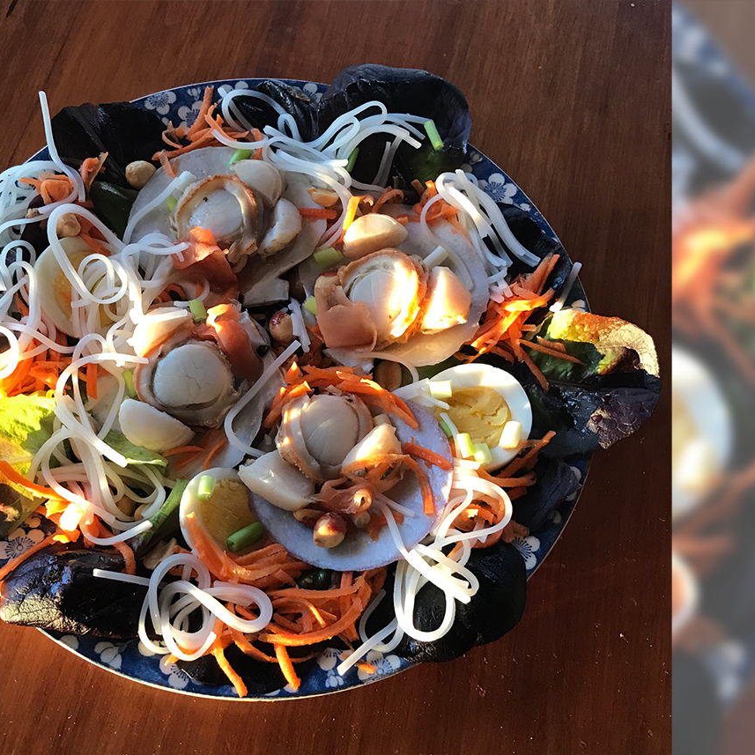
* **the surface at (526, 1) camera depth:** 54.4 cm.
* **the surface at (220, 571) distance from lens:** 39.3 cm.
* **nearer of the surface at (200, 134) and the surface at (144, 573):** The surface at (144, 573).
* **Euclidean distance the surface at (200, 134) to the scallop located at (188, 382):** 13.0 cm.
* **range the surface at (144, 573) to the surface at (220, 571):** 3.3 cm.
